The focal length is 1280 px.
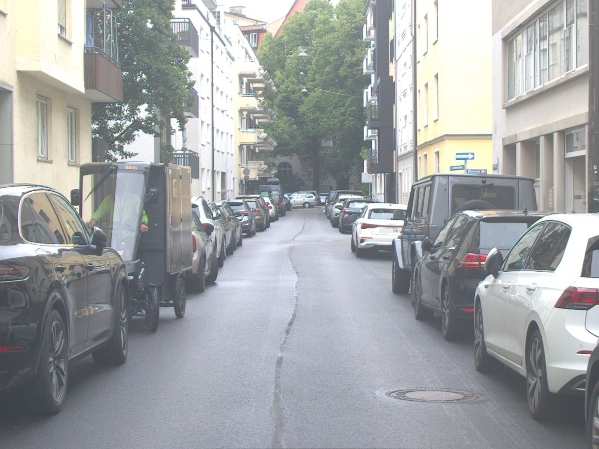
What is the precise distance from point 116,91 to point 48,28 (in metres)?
7.00

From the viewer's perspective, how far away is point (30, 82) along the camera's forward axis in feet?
89.6

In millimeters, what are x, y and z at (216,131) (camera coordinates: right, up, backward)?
(-5081, 5715, -79075)

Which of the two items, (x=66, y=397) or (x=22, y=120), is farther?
(x=22, y=120)

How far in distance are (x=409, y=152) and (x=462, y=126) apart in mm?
25403

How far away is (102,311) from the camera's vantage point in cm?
1026

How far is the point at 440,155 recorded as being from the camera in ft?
190

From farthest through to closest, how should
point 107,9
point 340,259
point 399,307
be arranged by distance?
point 107,9
point 340,259
point 399,307

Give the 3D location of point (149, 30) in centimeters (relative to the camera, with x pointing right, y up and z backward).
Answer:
(-449, 577, -3849)

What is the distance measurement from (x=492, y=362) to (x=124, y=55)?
29095 millimetres

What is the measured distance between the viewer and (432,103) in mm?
63667

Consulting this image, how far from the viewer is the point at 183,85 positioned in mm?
39422

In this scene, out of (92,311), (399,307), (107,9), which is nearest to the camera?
(92,311)

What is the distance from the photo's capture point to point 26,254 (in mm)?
8507

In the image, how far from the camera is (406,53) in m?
76.8

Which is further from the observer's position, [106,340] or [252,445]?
[106,340]

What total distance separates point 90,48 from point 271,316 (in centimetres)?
1696

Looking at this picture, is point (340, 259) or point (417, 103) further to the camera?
point (417, 103)

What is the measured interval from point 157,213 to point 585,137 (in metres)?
13.8

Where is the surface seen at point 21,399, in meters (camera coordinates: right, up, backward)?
(-1.86, -1.17, -8.62)

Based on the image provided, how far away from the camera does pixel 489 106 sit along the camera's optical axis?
51708mm

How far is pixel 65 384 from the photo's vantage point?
9.00 metres

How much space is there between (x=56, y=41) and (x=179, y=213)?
510 inches
